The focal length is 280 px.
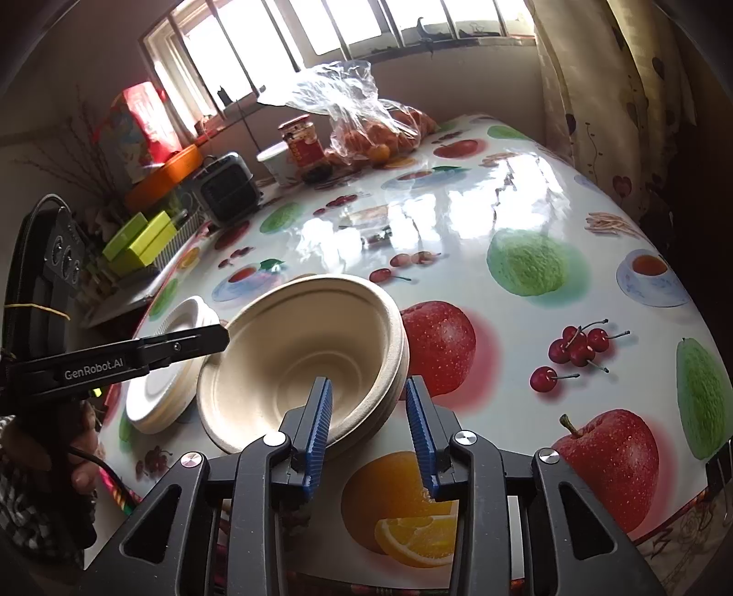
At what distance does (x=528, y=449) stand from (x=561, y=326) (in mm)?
89

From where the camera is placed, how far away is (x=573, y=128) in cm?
32.8

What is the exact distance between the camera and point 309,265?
313mm

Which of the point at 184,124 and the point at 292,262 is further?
the point at 184,124

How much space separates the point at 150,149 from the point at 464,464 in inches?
37.66

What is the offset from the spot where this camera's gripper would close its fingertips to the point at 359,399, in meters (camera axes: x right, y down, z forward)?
(-0.005, 0.017, 0.038)

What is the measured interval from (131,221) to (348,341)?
2.339 feet

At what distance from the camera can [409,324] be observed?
21.4 centimetres

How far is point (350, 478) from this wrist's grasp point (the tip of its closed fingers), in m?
0.07

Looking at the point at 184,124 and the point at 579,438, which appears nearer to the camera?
the point at 579,438

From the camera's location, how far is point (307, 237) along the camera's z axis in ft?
1.18

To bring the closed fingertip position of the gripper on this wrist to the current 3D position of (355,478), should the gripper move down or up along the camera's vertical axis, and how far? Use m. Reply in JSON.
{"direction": "down", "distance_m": 0.064}

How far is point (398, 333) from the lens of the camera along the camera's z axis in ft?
0.45

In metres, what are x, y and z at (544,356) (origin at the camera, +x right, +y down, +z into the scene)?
(0.117, 0.029, 0.157)

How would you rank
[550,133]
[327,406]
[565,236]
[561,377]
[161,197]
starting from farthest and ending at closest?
[161,197] → [550,133] → [565,236] → [561,377] → [327,406]

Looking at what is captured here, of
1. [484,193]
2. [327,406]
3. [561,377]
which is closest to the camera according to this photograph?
[327,406]

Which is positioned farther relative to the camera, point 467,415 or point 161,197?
point 161,197

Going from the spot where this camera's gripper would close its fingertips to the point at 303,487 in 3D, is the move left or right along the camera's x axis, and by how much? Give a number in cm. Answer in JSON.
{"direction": "left", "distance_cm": 1.8}

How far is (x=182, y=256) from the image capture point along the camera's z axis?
53.1 centimetres

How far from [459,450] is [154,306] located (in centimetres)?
55.6

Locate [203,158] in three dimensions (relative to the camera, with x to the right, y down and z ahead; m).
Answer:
(-0.518, -0.489, 0.696)

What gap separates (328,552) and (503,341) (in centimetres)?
17.7

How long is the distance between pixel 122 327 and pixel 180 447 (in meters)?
1.08

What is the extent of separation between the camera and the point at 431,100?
1.795ft

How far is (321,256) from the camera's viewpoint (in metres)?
0.32

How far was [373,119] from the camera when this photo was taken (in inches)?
17.17

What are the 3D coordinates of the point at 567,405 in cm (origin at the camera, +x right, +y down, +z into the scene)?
(12.2, 5.6, 13.1)
